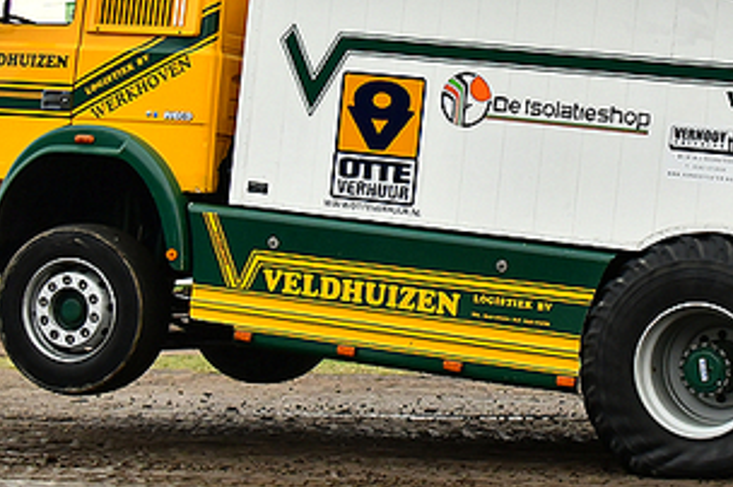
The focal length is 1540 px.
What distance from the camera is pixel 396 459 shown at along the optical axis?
9.27 meters

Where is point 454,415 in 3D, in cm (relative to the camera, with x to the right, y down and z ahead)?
(65, 127, 1145)

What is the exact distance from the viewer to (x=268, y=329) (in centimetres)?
935

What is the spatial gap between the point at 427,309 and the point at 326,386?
4.67m

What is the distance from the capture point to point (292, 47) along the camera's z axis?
923cm

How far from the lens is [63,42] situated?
10.0m

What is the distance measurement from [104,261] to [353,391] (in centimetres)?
395

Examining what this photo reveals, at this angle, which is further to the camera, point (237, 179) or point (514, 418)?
point (514, 418)

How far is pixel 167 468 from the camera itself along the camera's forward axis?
29.1ft

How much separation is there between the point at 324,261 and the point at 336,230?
21 cm

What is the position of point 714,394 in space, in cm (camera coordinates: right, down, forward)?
(191, 83, 836)

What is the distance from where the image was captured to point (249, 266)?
370 inches

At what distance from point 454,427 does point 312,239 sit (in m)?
2.22

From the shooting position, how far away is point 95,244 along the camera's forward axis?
963cm

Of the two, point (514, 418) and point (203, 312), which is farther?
point (514, 418)

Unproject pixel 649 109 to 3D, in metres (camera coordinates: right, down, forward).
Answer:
(1.56, -0.74, 8.40)

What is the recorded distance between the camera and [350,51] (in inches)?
358

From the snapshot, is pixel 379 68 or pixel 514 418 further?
pixel 514 418

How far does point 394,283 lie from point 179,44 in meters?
2.05

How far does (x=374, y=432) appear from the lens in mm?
10475

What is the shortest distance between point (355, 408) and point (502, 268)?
3387 mm
